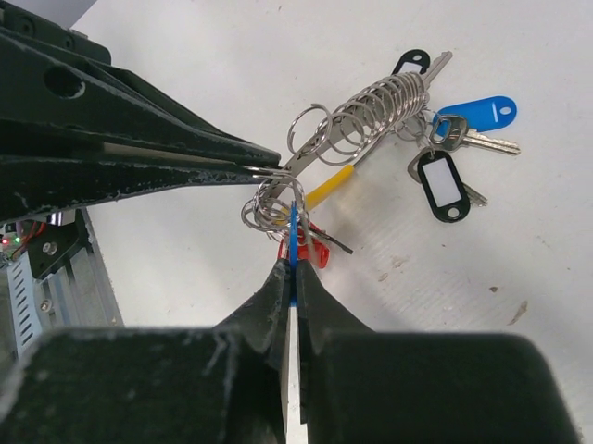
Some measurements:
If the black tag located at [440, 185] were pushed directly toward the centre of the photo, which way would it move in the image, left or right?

left

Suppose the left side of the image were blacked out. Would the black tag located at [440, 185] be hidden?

no

